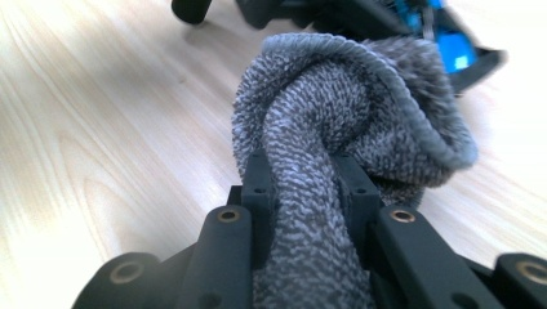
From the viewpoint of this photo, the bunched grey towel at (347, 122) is 8.9 cm away.
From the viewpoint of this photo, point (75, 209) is 15.0 cm away.
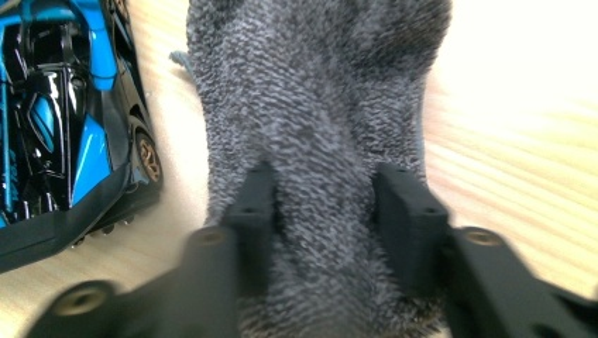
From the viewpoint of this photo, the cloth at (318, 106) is 8.2 cm away.
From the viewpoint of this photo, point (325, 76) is 8.5 cm away.
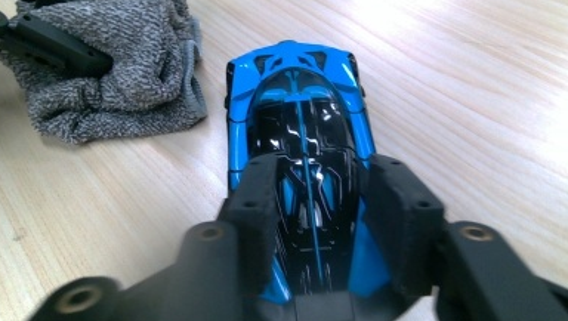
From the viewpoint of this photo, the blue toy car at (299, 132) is 12.9 cm away.
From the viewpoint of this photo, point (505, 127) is 16.3 cm away.
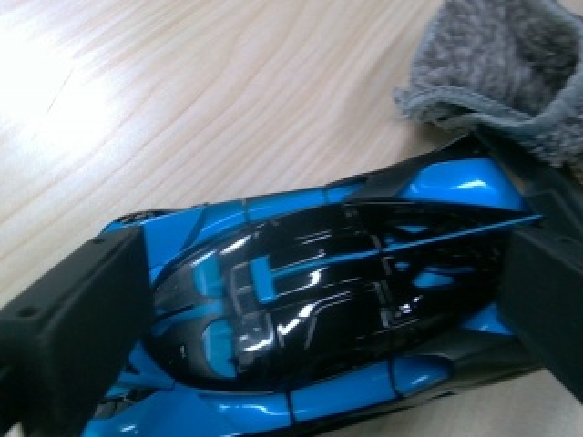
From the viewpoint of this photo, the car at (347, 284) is 9.3 cm away.
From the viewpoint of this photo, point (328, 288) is 9.3 cm away.
